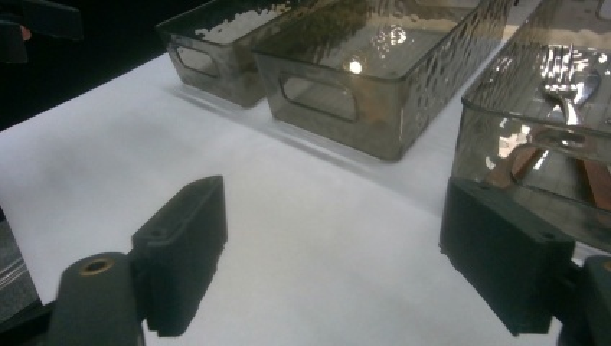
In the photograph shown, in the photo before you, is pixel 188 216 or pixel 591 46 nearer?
pixel 188 216

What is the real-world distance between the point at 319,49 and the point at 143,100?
0.816 ft

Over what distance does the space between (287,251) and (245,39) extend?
8.70 inches

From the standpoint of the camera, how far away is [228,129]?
1.117 feet

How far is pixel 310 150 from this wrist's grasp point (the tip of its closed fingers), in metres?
0.180

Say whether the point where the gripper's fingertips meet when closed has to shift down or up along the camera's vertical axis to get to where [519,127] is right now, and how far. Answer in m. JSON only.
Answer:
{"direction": "up", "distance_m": 0.030}

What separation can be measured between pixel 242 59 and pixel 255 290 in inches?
9.17

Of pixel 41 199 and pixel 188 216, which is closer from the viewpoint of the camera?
pixel 188 216

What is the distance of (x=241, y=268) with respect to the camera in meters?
0.213

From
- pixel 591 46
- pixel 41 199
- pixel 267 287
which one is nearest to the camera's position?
pixel 267 287

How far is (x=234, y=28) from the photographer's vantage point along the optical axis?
1.551ft

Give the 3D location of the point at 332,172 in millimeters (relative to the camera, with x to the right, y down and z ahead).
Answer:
(23, -1, 265)

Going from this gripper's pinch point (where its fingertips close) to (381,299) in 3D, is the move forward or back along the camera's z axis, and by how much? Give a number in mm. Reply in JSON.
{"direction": "forward", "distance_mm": 71}

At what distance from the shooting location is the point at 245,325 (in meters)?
0.185

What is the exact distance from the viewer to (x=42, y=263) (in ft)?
0.807

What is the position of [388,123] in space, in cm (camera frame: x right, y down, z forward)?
(6.2, -3.7, 23.2)

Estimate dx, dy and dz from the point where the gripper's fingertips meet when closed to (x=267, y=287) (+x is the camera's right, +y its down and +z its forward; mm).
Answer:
(-33, 67, 87)

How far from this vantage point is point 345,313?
181 millimetres

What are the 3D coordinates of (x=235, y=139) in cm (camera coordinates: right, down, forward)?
(-7.2, -3.5, 32.4)

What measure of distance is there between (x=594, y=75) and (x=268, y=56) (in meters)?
0.307

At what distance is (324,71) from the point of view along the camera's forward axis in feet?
0.784

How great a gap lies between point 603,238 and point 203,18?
47.2cm

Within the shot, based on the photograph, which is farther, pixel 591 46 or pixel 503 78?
pixel 591 46

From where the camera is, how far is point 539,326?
0.214 feet

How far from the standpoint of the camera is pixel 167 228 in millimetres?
70

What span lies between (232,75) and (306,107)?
104 millimetres

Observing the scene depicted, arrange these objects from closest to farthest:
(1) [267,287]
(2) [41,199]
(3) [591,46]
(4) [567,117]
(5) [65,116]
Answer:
1. (1) [267,287]
2. (4) [567,117]
3. (2) [41,199]
4. (3) [591,46]
5. (5) [65,116]
